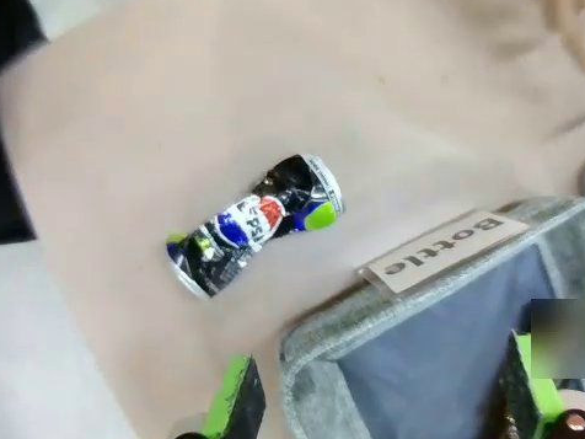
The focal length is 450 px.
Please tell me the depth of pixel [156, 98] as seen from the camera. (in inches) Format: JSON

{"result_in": 13.7}

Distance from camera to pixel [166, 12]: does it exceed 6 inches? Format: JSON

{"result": true}

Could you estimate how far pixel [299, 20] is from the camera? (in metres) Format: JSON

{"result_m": 0.361}

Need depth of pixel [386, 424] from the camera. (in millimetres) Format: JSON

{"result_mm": 335}

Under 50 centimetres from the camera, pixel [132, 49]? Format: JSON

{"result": true}

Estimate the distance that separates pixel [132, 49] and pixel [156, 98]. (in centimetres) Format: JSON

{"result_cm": 5.4}

